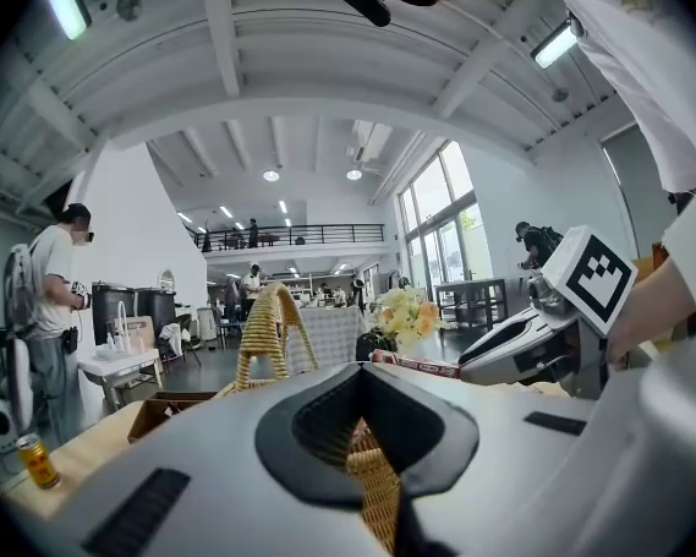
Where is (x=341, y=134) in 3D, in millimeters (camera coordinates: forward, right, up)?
(4544, -211, 4199)

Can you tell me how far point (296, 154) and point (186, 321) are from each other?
19.157 feet

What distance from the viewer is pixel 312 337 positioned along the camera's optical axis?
152.9cm

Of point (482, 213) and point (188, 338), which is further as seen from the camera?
point (482, 213)

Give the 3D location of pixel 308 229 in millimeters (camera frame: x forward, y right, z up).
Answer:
(6358, -1394, 1736)

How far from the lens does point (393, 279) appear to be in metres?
6.04

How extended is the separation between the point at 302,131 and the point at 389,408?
6356 mm

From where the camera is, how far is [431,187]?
4783 mm

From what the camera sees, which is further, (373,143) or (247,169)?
(247,169)

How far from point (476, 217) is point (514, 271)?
156.5 cm

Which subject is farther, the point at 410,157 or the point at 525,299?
the point at 410,157

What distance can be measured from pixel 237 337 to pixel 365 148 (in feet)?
18.78

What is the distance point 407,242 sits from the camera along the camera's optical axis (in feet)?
20.16

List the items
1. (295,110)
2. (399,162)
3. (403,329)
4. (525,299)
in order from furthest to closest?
(399,162)
(525,299)
(295,110)
(403,329)

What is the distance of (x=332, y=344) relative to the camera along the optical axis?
1.53m

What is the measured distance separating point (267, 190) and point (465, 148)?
6.11 metres

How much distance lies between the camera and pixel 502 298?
7.011ft

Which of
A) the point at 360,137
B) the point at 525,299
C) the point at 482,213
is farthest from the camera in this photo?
the point at 360,137

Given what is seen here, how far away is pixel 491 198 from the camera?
271.0cm

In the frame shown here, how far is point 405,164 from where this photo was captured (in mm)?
5005

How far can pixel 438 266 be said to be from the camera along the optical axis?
15.976ft

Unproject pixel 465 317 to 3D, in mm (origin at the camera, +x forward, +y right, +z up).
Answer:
(2326, 1669, -566)

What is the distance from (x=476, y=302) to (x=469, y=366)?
8.603 feet
